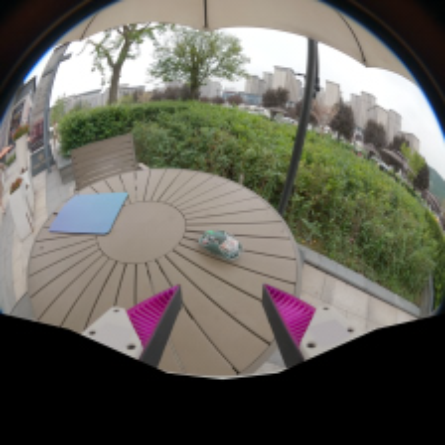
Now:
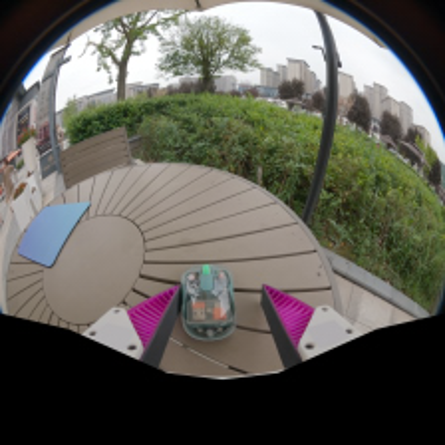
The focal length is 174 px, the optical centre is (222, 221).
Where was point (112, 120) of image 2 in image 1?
[104, 123]
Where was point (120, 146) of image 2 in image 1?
[127, 150]
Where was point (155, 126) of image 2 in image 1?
[146, 132]
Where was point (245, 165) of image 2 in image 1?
[228, 172]
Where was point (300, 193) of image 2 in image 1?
[277, 197]
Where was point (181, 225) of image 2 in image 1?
[203, 207]
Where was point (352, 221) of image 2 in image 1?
[323, 221]
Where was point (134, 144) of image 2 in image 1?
hidden
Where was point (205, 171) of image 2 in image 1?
[209, 177]
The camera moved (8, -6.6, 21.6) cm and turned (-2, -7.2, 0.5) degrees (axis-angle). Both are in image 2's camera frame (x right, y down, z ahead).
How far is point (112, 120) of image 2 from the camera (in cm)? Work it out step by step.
Same point in image 1: (104, 123)
Lens distortion: too large to triangulate
Depth ≈ 232.7 cm
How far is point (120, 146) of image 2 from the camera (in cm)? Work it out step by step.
Same point in image 1: (127, 150)
Lens distortion: too large to triangulate
Depth ≈ 84.9 cm
